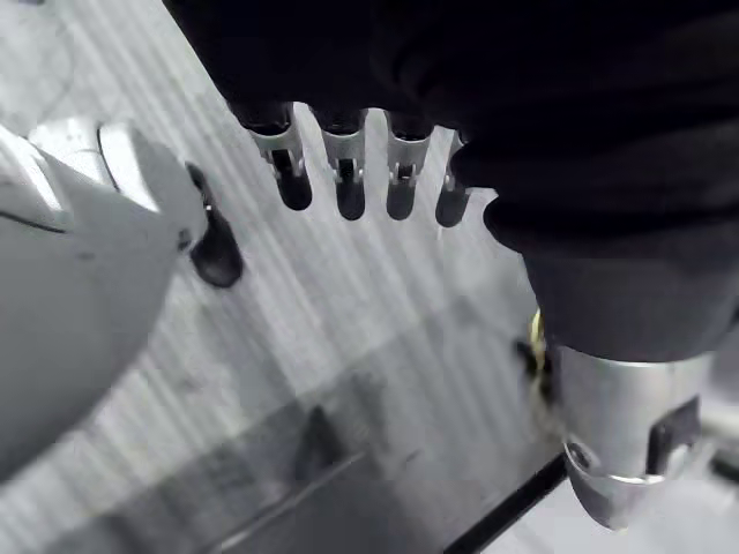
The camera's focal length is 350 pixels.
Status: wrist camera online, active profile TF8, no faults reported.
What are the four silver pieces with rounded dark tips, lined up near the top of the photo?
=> They look like the fingers of a robot hand.
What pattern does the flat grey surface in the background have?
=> Stripes
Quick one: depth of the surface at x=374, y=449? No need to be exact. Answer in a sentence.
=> The depth is 26 inches.
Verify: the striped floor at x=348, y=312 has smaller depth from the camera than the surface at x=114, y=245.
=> nope
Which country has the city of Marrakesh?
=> Morocco
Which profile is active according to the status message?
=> TF8
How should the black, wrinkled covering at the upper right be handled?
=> Gently, without snagging or tearing it
